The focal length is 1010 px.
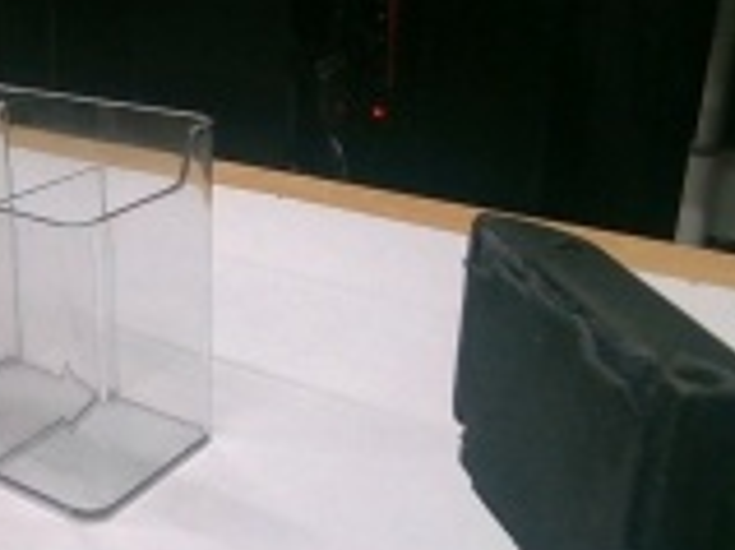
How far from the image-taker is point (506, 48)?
1.859 meters

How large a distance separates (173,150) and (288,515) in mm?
108

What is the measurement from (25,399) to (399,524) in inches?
4.20

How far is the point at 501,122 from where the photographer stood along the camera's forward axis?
1909 mm

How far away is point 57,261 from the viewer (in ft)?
0.782

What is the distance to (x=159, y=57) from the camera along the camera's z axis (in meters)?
1.735

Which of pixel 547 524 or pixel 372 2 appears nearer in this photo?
pixel 547 524

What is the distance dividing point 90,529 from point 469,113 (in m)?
1.791

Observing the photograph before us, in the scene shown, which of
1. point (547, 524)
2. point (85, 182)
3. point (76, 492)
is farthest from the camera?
point (85, 182)

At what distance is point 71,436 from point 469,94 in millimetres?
1791

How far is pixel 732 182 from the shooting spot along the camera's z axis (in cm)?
171.5

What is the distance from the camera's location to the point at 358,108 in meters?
2.173

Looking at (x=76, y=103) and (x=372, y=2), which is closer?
(x=76, y=103)

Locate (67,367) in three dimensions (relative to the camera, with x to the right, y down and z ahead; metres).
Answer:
(-0.077, 0.024, 0.250)

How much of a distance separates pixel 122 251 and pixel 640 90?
194.9 centimetres

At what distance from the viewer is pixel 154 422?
11.12 inches

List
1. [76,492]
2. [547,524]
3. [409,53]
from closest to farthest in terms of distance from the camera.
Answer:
[547,524] < [76,492] < [409,53]

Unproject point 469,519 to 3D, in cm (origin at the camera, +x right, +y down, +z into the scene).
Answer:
(2.5, 6.6, 28.8)

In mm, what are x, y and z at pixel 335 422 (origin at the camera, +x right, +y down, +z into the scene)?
(-12, 47, 329)

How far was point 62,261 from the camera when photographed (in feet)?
0.781

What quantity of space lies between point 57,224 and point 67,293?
0.018 metres

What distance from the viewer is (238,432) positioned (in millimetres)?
318

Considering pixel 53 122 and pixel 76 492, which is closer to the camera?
pixel 76 492
